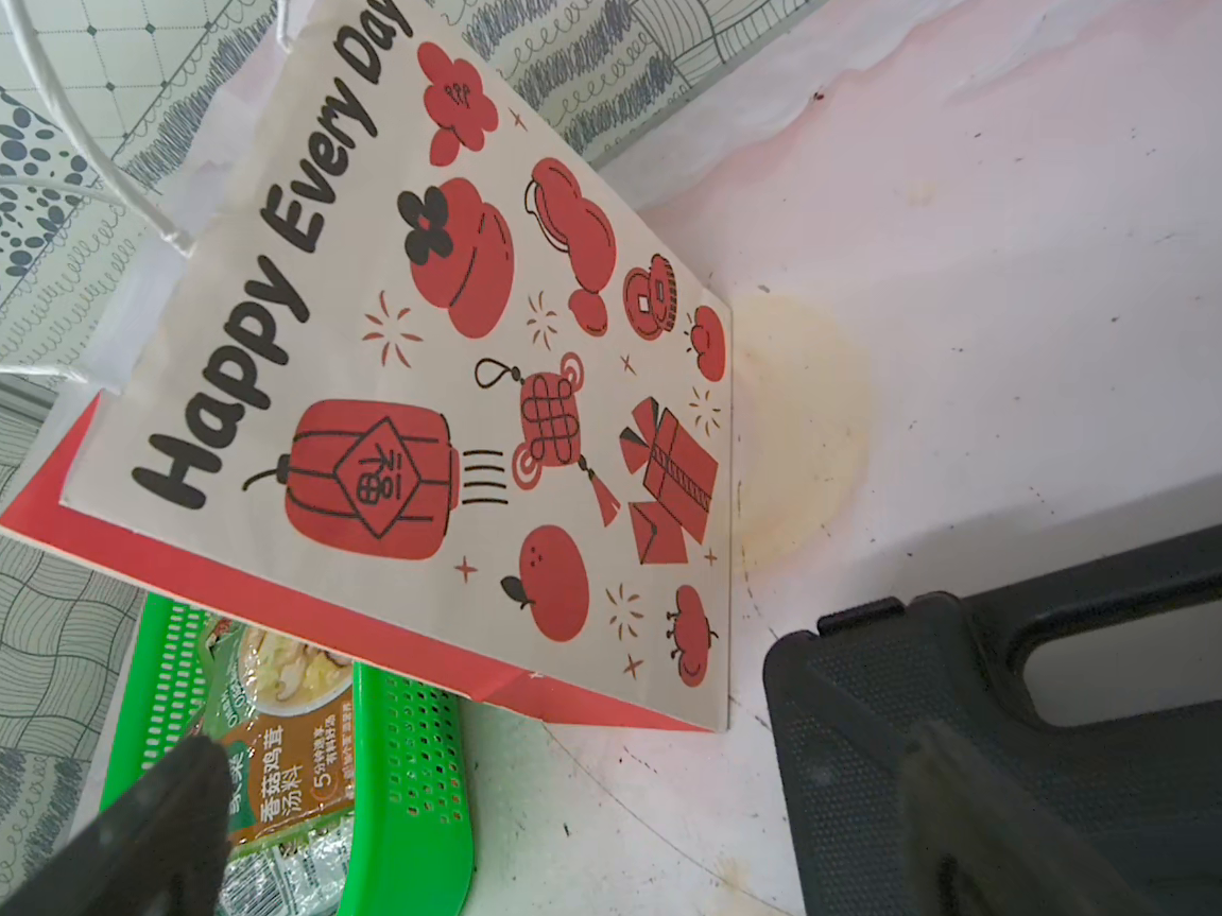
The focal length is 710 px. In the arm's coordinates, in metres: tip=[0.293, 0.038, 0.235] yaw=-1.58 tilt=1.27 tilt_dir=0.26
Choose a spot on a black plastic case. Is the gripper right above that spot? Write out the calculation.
Black plastic case: pixel (1200, 730)
Spot straight below the gripper: (1016, 912)
Gap right in the image: about 0.066 m
Gap up in the image: about 0.026 m
Image right, in the arm's axes = (cos(yaw), sin(yaw)) = (cos(-1.58), sin(-1.58)) = (-0.009, -1.000)
Image up, in the arm's axes = (-sin(yaw), cos(yaw)) = (1.000, -0.009)
Move = gap right * image right + gap up * image up = 0.066 * (-0.009, -1.000) + 0.026 * (1.000, -0.009) = (0.025, -0.066) m
Goal = tip + move = (0.293, 0.038) + (0.025, -0.066) = (0.318, -0.028) m
Length of the move = sqrt(0.025^2 + (-0.066)^2) = 0.071 m
Lined up (within 0.02 m)? 0.071 >= 0.02, so no
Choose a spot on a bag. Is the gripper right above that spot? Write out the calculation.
Bag: pixel (425, 355)
Spot straight below the gripper: (1016, 912)
Gap right in the image: about -0.078 m
Gap up in the image: about 0.126 m
Image right, in the arm's axes = (cos(yaw), sin(yaw)) = (cos(-1.58), sin(-1.58)) = (-0.009, -1.000)
Image up, in the arm's axes = (-sin(yaw), cos(yaw)) = (1.000, -0.009)
Move = gap right * image right + gap up * image up = -0.078 * (-0.009, -1.000) + 0.126 * (1.000, -0.009) = (0.127, 0.077) m
Goal = tip + move = (0.293, 0.038) + (0.127, 0.077) = (0.420, 0.115) m
Length of the move = sqrt(0.127^2 + 0.077^2) = 0.149 m
Lined up (within 0.02 m)? 0.149 >= 0.02, so no
